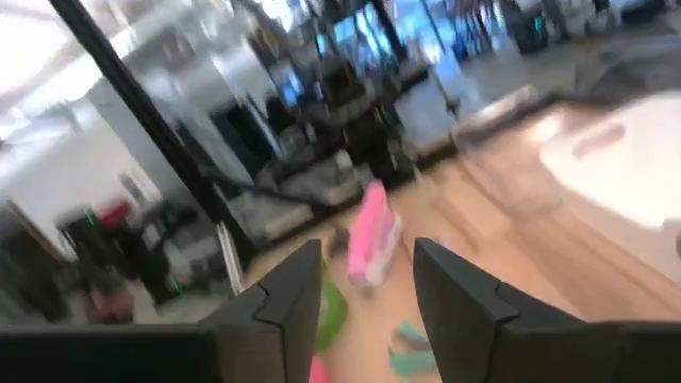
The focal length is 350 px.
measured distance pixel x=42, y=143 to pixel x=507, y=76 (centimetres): 491.6
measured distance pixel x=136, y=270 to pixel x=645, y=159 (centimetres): 91.7
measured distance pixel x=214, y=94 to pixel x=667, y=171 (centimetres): 404.0
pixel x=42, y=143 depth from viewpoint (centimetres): 297.6
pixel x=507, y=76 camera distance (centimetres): 421.4
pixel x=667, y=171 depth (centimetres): 36.2
